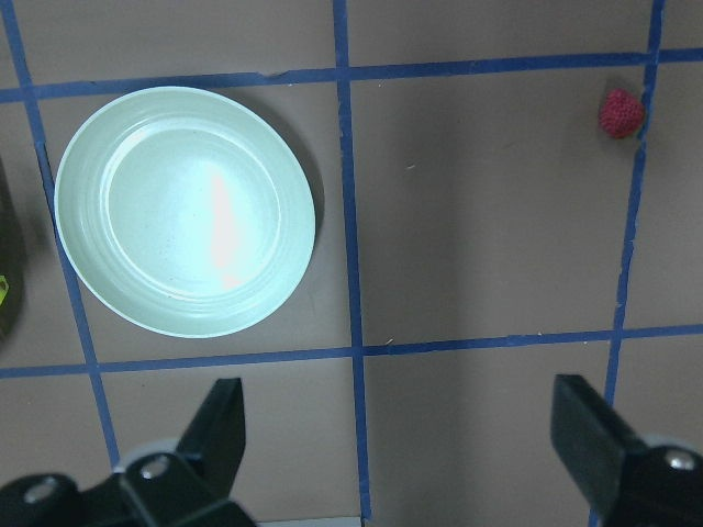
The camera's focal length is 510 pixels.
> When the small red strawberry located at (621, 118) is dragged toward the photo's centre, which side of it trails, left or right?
right
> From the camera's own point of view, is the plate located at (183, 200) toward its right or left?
left
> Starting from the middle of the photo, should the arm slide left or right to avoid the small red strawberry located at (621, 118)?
left
